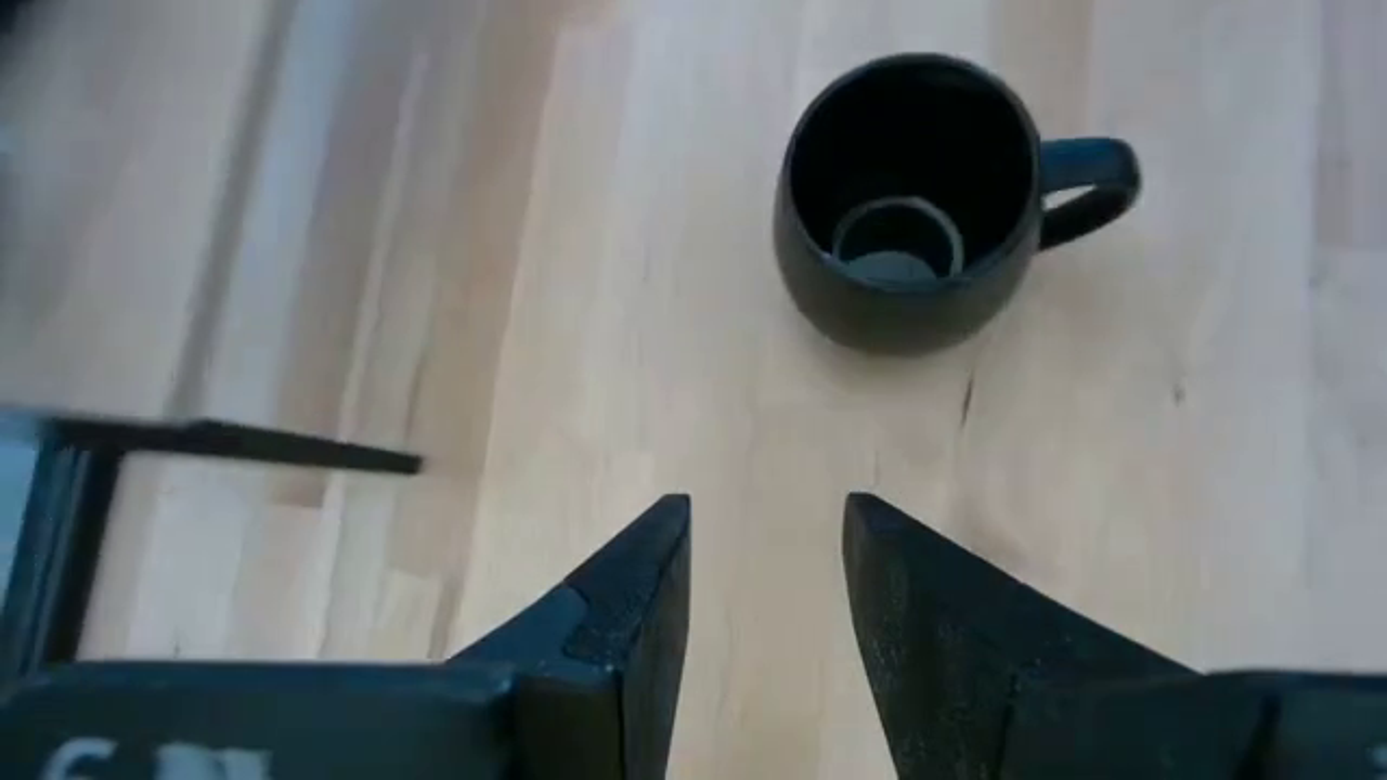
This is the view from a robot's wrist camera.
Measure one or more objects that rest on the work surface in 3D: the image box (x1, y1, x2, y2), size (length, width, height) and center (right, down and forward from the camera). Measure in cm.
black mug: [774, 54, 1140, 353], [11.9, 10.0, 10.3], [9.3, -6.8, 29.2] cm

